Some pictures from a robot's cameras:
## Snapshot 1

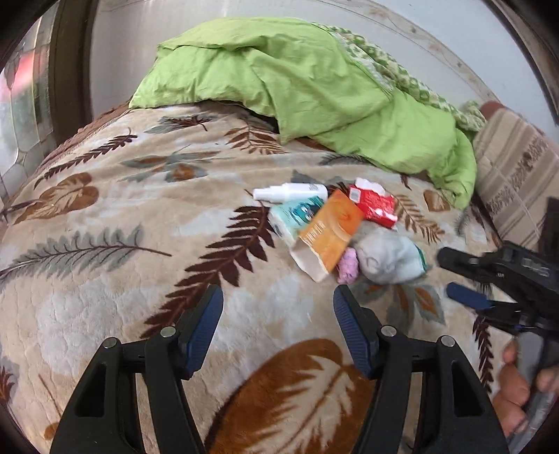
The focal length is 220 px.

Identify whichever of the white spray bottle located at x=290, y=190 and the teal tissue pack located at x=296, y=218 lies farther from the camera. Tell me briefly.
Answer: The white spray bottle is deeper.
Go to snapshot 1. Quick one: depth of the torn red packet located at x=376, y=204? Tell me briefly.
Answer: Close to 12.8 in.
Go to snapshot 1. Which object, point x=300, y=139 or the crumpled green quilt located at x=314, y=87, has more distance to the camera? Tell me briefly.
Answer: The more distant is point x=300, y=139.
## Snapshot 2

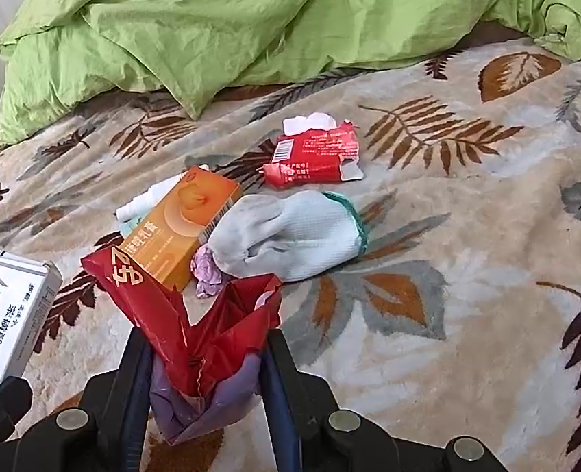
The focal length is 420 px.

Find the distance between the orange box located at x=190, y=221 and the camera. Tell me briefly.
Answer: About 11.8 in.
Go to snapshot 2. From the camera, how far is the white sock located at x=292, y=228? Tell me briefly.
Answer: Roughly 10.6 in from the viewpoint.
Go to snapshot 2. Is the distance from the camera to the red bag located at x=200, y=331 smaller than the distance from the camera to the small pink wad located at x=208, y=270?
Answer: Yes.
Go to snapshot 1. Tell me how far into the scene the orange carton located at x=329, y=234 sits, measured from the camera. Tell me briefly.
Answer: The camera is 8.1 in from the orange carton located at x=329, y=234.
